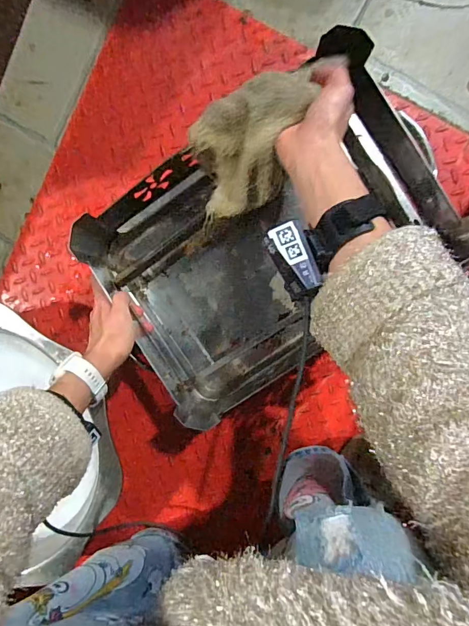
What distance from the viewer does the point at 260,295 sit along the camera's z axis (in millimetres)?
585

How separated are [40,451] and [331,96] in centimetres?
41.5

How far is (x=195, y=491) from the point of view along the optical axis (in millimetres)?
593

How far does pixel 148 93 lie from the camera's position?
1.898ft

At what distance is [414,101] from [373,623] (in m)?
0.62

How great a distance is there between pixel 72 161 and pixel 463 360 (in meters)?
0.54

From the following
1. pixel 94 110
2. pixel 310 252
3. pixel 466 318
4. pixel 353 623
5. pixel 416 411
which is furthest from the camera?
pixel 94 110

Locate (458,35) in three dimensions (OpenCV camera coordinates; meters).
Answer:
(0.290, -0.359, 0.586)

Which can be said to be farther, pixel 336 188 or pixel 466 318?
pixel 336 188

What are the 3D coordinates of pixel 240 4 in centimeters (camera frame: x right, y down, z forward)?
(0.5, -40.3, 58.0)

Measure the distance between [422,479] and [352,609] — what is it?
0.329 feet

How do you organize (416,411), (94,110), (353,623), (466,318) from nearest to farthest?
1. (353,623)
2. (416,411)
3. (466,318)
4. (94,110)

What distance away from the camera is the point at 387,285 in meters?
0.32

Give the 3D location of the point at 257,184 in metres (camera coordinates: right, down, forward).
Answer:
(0.026, -0.149, 0.499)

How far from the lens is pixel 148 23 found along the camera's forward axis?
1.879 feet

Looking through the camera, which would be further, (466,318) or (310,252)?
(310,252)

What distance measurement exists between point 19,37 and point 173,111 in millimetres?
227

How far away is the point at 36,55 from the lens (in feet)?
1.87

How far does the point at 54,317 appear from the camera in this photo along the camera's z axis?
58.4cm

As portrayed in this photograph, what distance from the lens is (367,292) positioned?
328mm

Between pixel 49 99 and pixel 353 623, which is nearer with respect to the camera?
pixel 353 623

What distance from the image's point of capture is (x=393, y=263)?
1.066ft

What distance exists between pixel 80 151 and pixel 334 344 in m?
0.46
